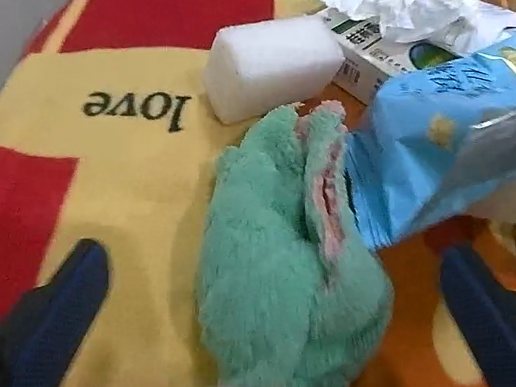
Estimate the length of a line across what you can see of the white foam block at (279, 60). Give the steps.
Real size: about 6.7 cm
Endpoints: (203, 82), (339, 44)
Apparent size = sqrt((339 - 203)^2 + (82 - 44)^2) = 141 px
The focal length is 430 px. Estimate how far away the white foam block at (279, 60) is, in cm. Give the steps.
Distance = focal length * real size / apparent size = 430 * 6.7 / 141 = 20.4 cm
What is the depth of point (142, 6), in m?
0.269
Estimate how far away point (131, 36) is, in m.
0.247
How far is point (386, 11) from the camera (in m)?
0.204
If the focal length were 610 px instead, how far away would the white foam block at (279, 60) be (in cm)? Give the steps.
Distance = focal length * real size / apparent size = 610 * 6.7 / 141 = 29.0 cm
